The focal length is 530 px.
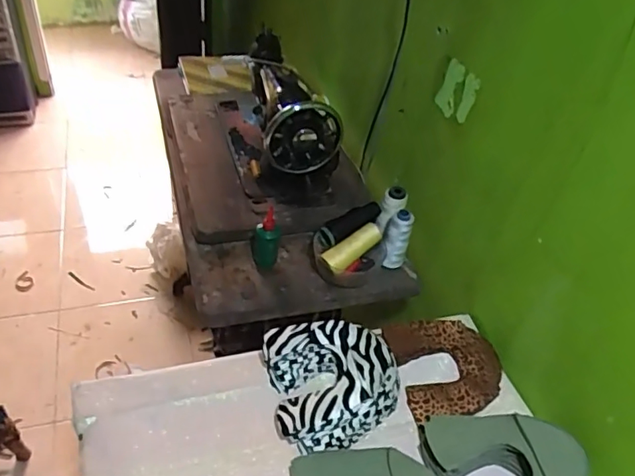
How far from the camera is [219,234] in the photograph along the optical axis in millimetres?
941

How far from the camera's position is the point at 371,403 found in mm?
695

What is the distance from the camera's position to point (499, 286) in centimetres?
82.6

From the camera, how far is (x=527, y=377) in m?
0.770

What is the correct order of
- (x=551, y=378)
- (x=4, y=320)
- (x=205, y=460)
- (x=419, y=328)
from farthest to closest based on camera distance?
(x=4, y=320)
(x=419, y=328)
(x=551, y=378)
(x=205, y=460)

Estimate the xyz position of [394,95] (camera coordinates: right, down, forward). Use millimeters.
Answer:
(145, -274, 1032)

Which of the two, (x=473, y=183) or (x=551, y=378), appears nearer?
(x=551, y=378)

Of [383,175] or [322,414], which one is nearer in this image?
[322,414]

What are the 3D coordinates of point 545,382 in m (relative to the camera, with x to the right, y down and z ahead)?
(0.304, 0.195, 0.742)

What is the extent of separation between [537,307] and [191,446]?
49.1 cm

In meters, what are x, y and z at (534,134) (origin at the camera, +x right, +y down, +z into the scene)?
(0.285, -0.138, 0.732)

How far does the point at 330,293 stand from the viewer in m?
0.903

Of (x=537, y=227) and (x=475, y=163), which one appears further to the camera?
(x=475, y=163)

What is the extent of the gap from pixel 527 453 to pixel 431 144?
53.4 cm

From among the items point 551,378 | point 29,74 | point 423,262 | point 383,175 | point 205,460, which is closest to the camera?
point 205,460

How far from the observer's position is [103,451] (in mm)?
638

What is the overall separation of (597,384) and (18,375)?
57.64 inches

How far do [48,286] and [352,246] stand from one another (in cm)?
126.5

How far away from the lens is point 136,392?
69.7cm

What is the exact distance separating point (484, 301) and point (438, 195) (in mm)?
209

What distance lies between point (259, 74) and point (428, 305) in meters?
0.582

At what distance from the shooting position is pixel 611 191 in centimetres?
61.6

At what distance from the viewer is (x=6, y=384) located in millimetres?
1436
